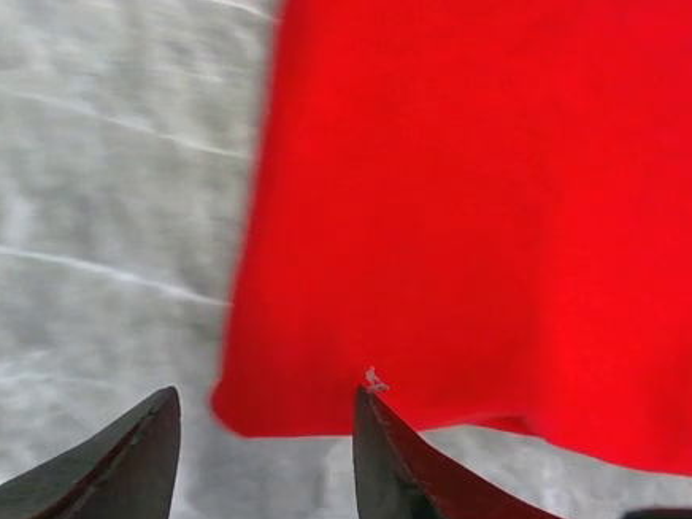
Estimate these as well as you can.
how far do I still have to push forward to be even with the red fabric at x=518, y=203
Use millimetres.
47
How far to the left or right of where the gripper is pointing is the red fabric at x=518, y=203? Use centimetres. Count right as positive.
6.5
